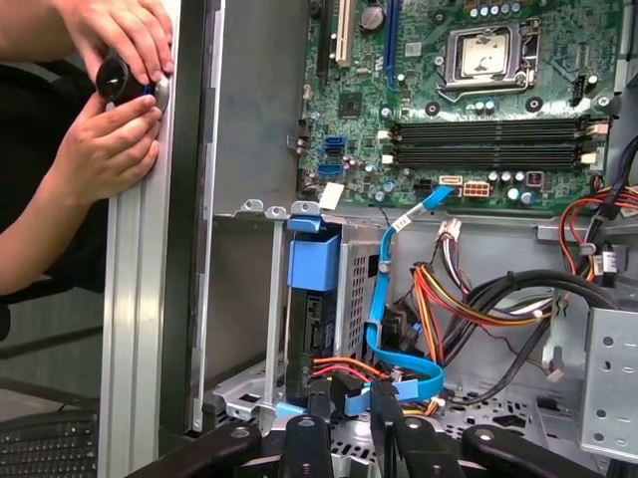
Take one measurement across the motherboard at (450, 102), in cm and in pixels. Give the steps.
True size ≈ 24.5 cm
Endpoints: (303, 97), (612, 108)
Apparent size = √((612 - 303)² + (108 - 97)²) = 309 px
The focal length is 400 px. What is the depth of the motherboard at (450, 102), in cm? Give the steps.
Depth = focal length × true size / apparent size = 400 × 24.5 / 309 = 31.7 cm
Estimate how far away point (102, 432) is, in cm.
51.2
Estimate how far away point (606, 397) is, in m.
0.16
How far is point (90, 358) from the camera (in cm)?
154.6
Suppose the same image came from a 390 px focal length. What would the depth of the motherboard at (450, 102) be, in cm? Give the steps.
Depth = focal length × true size / apparent size = 390 × 24.5 / 309 = 30.9 cm
